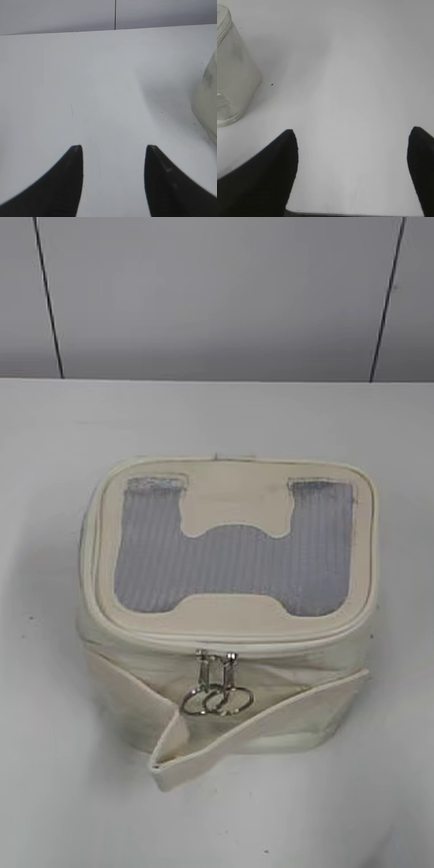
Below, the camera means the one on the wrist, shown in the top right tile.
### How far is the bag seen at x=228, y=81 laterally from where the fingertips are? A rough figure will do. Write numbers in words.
eighteen centimetres to the left

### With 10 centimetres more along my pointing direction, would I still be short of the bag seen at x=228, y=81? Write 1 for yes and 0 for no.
1

